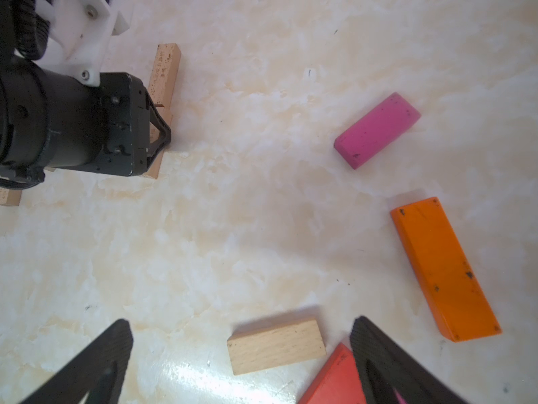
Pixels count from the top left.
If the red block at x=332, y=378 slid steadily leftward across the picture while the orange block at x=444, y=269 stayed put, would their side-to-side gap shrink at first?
no
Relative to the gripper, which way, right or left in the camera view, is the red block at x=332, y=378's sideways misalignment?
right
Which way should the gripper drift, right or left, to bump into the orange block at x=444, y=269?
right
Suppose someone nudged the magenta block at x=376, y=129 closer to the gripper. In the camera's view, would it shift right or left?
left
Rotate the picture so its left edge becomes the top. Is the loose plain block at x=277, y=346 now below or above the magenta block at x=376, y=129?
above
